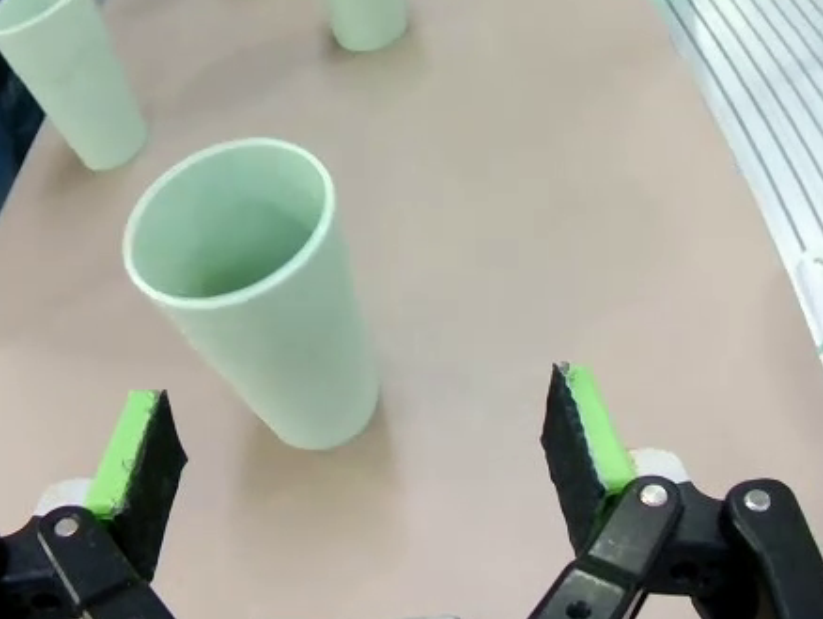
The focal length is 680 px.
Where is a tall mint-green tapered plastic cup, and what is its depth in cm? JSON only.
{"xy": [235, 245], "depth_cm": 32.8}
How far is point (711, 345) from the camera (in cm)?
33.4
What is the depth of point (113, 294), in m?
0.477
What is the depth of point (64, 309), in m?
0.479
